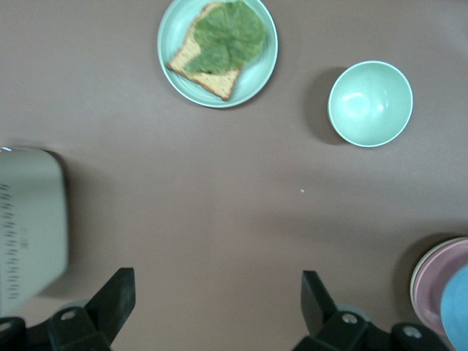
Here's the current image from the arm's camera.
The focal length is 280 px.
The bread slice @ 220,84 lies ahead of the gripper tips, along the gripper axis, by 33.1cm.
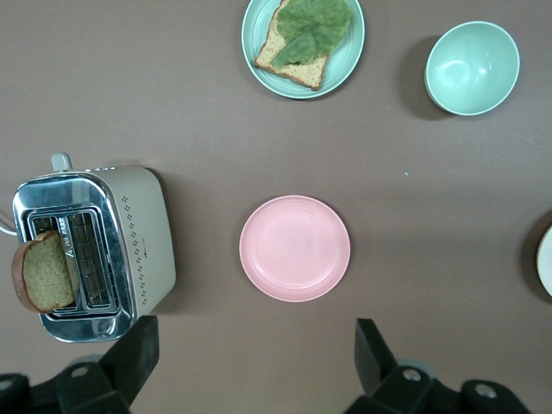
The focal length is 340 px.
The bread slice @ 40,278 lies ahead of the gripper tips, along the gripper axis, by 27.2cm.
